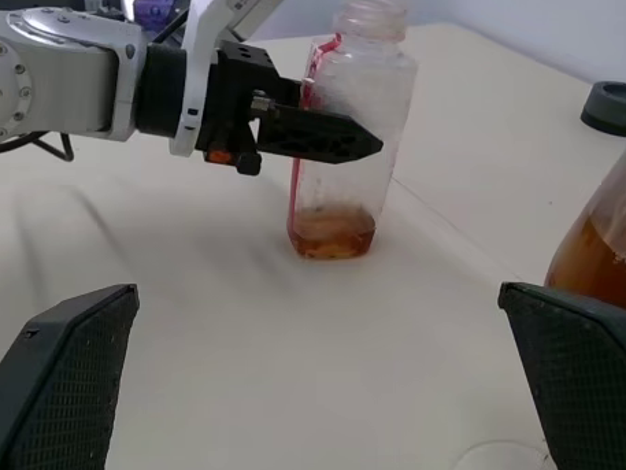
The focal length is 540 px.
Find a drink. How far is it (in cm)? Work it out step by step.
Location: (325, 233)
Endpoints: (288, 232), (374, 232)
Size in pixels = 374 − 288 = 86 px
True size ≈ 6.0 cm
Distance from the camera = focal length × true size / size in pixels = 540 × 6.0 / 86 = 37.7 cm
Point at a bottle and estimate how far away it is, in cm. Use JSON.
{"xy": [359, 73], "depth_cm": 29.2}
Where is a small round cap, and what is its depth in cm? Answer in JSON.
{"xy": [618, 107], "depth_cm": 55.0}
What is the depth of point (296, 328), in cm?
32.2
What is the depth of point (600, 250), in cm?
15.3
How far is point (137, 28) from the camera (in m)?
0.287
